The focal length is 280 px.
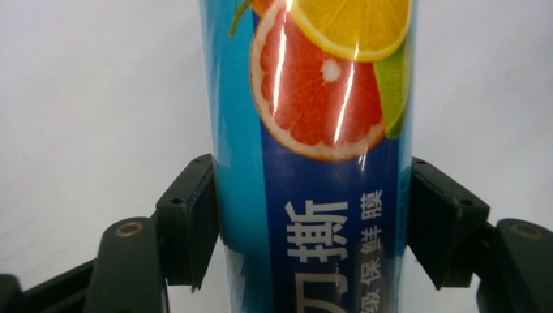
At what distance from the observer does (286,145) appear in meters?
0.063

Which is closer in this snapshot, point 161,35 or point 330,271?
point 330,271

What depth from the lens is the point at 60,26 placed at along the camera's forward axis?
0.179 metres

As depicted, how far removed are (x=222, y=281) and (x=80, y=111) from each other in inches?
5.36

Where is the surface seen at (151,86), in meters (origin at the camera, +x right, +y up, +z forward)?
(-0.077, 0.043, 0.175)

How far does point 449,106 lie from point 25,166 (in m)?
0.260

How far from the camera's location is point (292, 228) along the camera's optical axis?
0.067 meters

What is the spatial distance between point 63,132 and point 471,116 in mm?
248

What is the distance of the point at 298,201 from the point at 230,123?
0.080 feet

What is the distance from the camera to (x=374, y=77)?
2.40 inches

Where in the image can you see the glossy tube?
(313, 131)

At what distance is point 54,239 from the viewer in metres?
0.170

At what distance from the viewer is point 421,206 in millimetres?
81

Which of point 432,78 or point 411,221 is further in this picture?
point 432,78

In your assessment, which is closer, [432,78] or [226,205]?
[226,205]

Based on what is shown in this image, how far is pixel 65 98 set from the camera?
176mm

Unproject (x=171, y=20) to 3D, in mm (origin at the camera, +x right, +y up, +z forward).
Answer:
(-66, 86, 178)

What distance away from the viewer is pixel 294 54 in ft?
0.195
